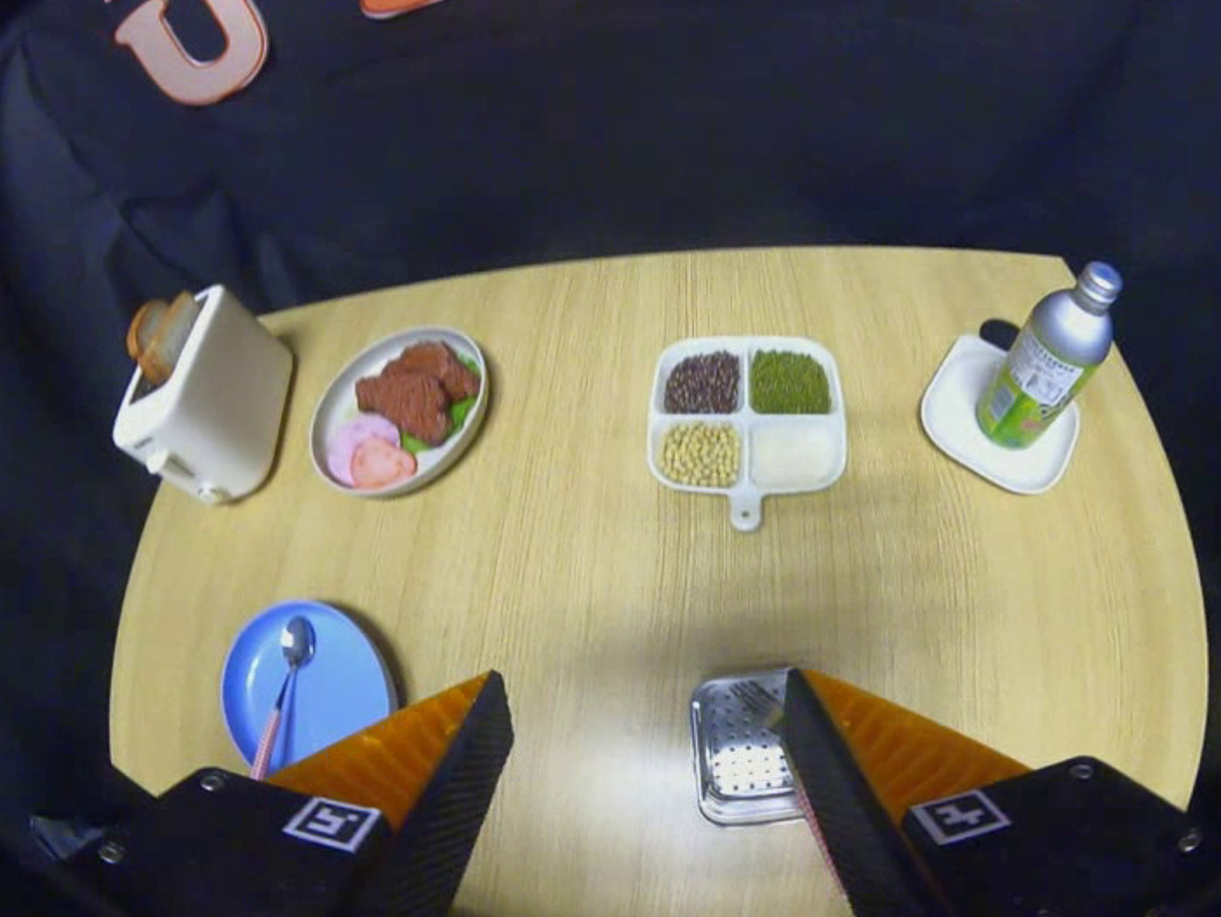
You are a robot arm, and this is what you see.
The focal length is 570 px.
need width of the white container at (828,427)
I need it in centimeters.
16 cm
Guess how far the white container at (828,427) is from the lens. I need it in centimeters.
44 cm
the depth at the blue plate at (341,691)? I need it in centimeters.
38 cm
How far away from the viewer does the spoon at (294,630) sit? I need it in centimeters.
41 cm
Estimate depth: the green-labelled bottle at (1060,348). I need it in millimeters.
279 mm
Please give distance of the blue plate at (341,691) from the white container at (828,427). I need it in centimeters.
47 cm
